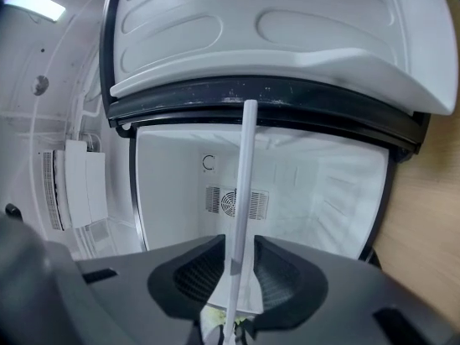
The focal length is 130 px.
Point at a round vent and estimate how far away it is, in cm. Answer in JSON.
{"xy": [229, 199], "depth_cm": 37.5}
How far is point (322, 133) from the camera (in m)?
0.130
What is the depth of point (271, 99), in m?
0.091
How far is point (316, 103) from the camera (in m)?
0.086
